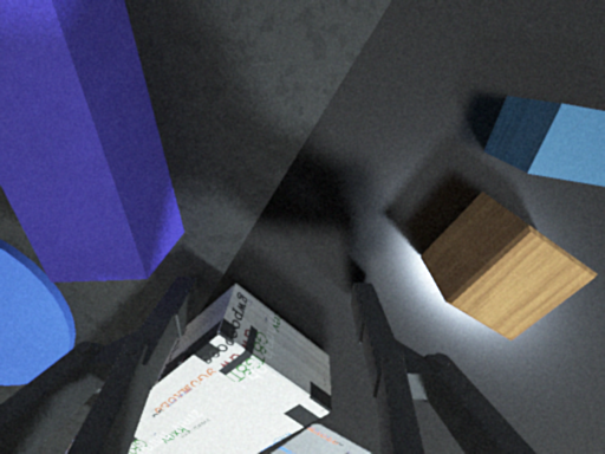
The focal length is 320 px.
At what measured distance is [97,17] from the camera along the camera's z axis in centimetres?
8.3

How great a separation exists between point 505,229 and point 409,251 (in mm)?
39

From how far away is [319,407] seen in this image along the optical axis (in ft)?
0.431

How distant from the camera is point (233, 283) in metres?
0.144

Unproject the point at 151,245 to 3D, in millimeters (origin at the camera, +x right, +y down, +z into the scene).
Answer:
(-50, 6, 105)

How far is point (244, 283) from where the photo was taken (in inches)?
5.65

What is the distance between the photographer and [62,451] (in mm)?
206

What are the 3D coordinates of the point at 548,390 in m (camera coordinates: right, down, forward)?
(0.132, 0.088, 0.170)

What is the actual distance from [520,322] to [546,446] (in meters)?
0.149

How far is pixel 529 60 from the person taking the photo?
0.331 ft

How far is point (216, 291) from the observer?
146 millimetres

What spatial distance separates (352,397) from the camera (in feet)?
0.581

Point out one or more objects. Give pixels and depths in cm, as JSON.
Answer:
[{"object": "box", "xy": [234, 383], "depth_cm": 12.6}, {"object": "block", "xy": [501, 268], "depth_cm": 10.0}]
